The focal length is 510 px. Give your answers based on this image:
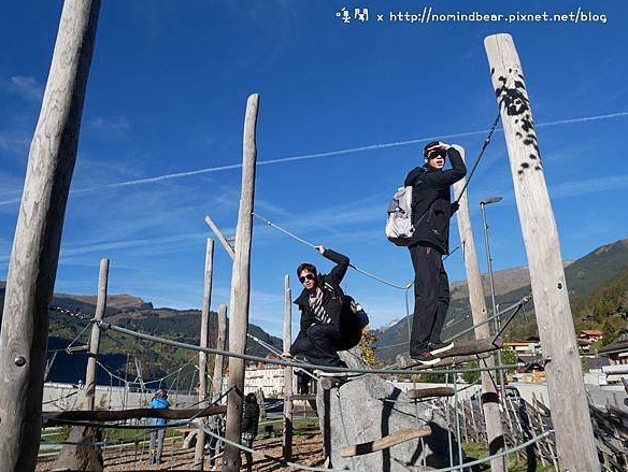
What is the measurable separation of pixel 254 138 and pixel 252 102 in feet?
1.54

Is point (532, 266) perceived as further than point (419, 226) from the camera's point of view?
No

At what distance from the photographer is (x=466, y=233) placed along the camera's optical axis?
693 cm

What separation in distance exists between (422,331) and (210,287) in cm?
885

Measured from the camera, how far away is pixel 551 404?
2.92m

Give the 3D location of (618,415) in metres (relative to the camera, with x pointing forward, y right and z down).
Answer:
(10.01, 6.01, 3.54)

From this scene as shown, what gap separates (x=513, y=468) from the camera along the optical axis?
461 inches

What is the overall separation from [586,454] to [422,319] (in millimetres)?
2012

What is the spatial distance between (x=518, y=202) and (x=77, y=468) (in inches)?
329

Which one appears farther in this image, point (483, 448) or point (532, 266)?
point (483, 448)

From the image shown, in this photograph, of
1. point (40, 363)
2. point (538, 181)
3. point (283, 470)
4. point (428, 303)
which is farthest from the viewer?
point (283, 470)

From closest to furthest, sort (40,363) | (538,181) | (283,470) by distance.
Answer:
(40,363) < (538,181) < (283,470)

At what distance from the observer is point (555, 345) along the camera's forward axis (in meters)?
2.93

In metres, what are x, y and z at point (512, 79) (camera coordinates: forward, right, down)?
(3.46, 1.35, -1.07)

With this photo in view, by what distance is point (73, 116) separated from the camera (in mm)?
2926

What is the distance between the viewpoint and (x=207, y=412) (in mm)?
5239

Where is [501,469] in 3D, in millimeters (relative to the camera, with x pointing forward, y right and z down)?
(6477, 2397, 2981)

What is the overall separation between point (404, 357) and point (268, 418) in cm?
2483

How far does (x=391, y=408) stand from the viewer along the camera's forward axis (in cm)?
892

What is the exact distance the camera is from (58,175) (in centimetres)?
279

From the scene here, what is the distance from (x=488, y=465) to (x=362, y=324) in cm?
871

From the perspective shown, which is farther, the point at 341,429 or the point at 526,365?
the point at 341,429

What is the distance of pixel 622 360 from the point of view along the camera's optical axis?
1008 inches
